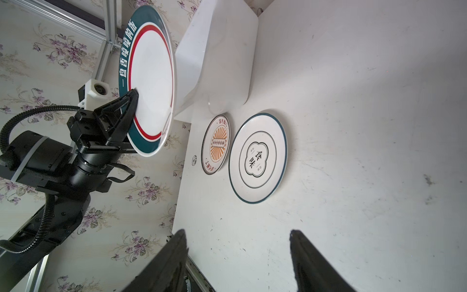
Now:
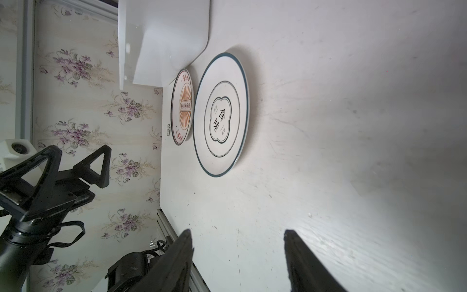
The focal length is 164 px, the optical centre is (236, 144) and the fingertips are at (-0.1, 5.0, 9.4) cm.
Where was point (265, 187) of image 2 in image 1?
[297, 213]
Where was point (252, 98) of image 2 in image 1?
[289, 147]
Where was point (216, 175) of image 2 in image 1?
[251, 202]
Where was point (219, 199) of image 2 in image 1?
[251, 223]
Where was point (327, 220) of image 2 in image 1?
[347, 237]
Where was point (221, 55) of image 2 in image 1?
[262, 113]
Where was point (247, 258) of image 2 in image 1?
[278, 275]
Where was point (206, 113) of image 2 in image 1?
[242, 152]
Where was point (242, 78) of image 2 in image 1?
[281, 132]
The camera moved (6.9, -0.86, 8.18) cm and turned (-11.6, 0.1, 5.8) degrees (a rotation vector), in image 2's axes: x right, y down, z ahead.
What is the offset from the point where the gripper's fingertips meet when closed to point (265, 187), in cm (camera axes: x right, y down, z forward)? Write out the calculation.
Match in image 1: (297, 213)
Lens distortion: small
With the camera's turn undone = (297, 213) rotated by (11.6, -0.1, -5.8) degrees = (298, 171)
Shift in x = 298 - 265 = 33 px
Pixels from centre = 298 - 236 = 62 px
Depth = (focal length × move right - pixels from centre × move ahead) / shift = (164 × 6.9 - 62 × 8.18) / 33 = (1131.6 - 507.16) / 33 = 624.44 / 33 = 18.9 cm
Right of the camera ≈ 3.3 cm
Down from the camera ≈ 4.6 cm
From the fingertips = (right, down, depth) - fingertips = (3.3, 4.6, 18.9) - (-0.1, 5.0, 9.4) = (3.4, -0.4, 9.5) cm
Between the fingers? no
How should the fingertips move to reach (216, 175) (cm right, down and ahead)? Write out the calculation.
Match in image 1: (251, 202)
Lens distortion: small
With the camera's turn undone = (251, 202) rotated by (11.6, -0.1, -5.8) degrees = (254, 165)
Shift in x = 254 - 216 = 38 px
Pixels from centre = 254 - 236 = 18 px
Depth = (focal length × move right - pixels from centre × move ahead) / shift = (164 × 6.9 - 18 × 8.18) / 38 = (1131.6 - 147.24) / 38 = 984.36 / 38 = 25.9 cm
Right of the camera ≈ -3.2 cm
Down from the camera ≈ 4.5 cm
From the fingertips = (right, down, depth) - fingertips = (-3.2, 4.5, 25.9) - (-0.1, 5.0, 9.4) = (-3.1, -0.5, 16.5) cm
Between the fingers? no
